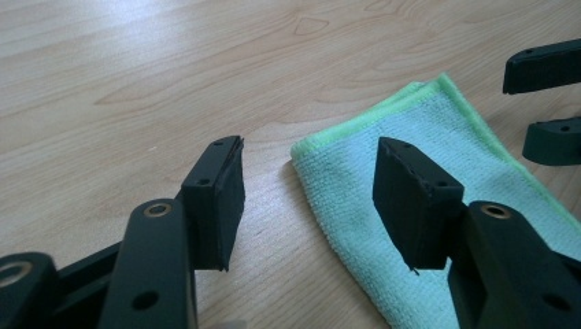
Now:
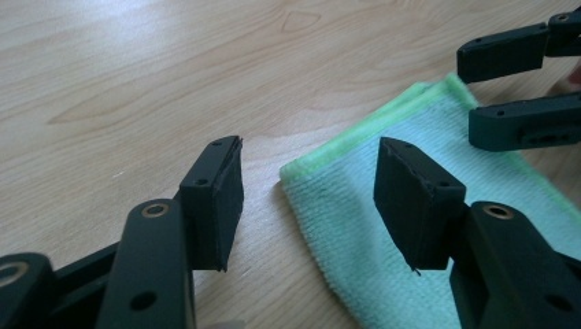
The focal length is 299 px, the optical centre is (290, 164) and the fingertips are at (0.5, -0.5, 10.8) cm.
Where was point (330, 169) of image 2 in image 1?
[335, 146]
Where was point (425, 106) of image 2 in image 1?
[419, 101]
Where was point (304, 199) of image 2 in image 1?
[312, 171]
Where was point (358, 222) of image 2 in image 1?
[358, 193]
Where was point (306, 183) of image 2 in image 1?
[314, 157]
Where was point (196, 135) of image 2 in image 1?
[219, 119]
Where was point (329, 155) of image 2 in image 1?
[333, 135]
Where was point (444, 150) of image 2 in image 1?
[435, 139]
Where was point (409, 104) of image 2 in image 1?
[405, 100]
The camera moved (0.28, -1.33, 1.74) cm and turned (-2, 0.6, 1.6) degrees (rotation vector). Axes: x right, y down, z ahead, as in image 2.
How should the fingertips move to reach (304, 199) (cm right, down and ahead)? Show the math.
Match in image 1: (312, 171)
Lens distortion: small
Corrected for the turn = (312, 171) rotated by (2, -0.6, -1.6) degrees = (309, 160)
Parallax in y = 160 - 199 = -39 px
Pixels from centre = 160 - 164 = -4 px
Depth = (focal length × move down - pixels from centre × move ahead) / parallax = (299 × (-1.33) - (-4) × 1.74) / (-39) = (-397.67 - (-6.96)) / (-39) = -390.71 / (-39) = 10.0 cm
Right of the camera = (x - centre x) × depth / focal length = (304 - 290) × 10.0 / 299 = 0.5 cm
Down from the camera = (y - centre y) × depth / focal length = (199 - 164) × 10.0 / 299 = 1.2 cm
From the fingertips = (right, down, depth) - fingertips = (0.5, 1.2, 10.0) - (0.5, -0.5, 10.8) = (0.0, 1.7, -0.8) cm
Is that point where the fingertips would close? maybe
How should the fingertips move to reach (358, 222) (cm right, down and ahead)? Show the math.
Match in image 1: (358, 193)
Lens distortion: small
Corrected for the turn = (358, 193) rotated by (2, -0.6, -1.6) degrees = (355, 181)
Parallax in y = 181 - 222 = -41 px
Pixels from centre = 181 - 164 = 17 px
Depth = (focal length × move down - pixels from centre × move ahead) / parallax = (299 × (-1.33) - 17 × 1.74) / (-41) = (-397.67 - 29.58) / (-41) = -427.25 / (-41) = 10.4 cm
Right of the camera = (x - centre x) × depth / focal length = (358 - 290) × 10.4 / 299 = 2.4 cm
Down from the camera = (y - centre y) × depth / focal length = (222 - 164) × 10.4 / 299 = 2.0 cm
From the fingertips = (right, down, depth) - fingertips = (2.4, 2.0, 10.4) - (0.5, -0.5, 10.8) = (1.9, 2.5, -0.4) cm
Is that point where the fingertips would close? no
